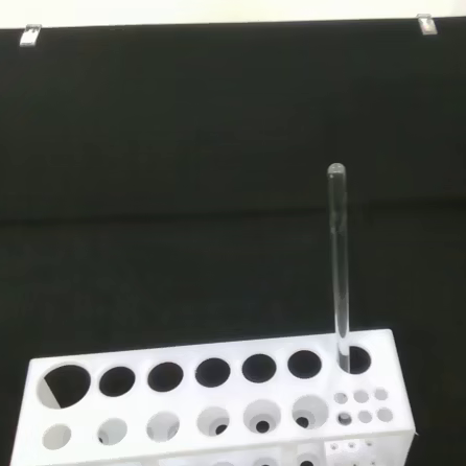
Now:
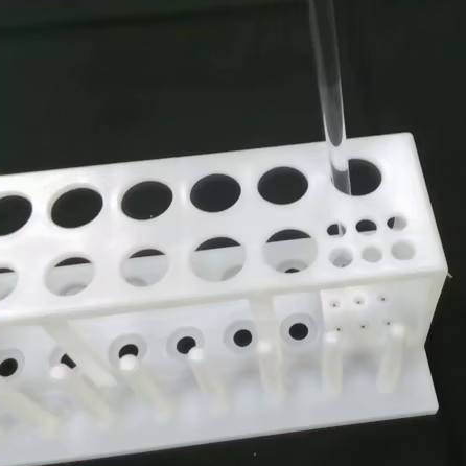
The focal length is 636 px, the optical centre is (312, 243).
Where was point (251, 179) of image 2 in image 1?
[283, 358]
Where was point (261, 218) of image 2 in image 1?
[290, 388]
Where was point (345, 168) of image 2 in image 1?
[347, 353]
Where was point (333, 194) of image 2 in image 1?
[338, 372]
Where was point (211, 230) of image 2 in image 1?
[256, 395]
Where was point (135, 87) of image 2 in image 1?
[185, 268]
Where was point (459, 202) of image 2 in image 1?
[425, 368]
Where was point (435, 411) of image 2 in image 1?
out of view
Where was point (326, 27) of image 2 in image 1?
[341, 283]
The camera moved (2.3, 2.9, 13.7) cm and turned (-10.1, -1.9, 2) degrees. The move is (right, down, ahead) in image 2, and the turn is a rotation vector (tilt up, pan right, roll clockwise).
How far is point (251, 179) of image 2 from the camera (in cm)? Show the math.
Same point in image 1: (283, 358)
Lens distortion: small
Corrected for the turn = (283, 358) rotated by (10.1, 1.9, -2) degrees = (306, 245)
Shift in y = 245 - 179 = 66 px
Pixels from centre = 245 - 243 = 2 px
Depth = (focal length * move down - pixels from centre * move ahead) / shift = (636 * 2.9 - 2 * 13.7) / 66 = (1844.4 - 27.4) / 66 = 1817 / 66 = 27.5 cm
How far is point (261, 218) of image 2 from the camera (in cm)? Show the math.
Same point in image 1: (290, 388)
Lens distortion: small
Corrected for the turn = (290, 388) rotated by (10.1, 1.9, -2) degrees = (314, 274)
Shift in y = 274 - 218 = 56 px
Pixels from centre = 274 - 243 = 31 px
Depth = (focal length * move down - pixels from centre * move ahead) / shift = (636 * 2.9 - 31 * 13.7) / 56 = (1844.4 - 424.7) / 56 = 1419.7 / 56 = 25.4 cm
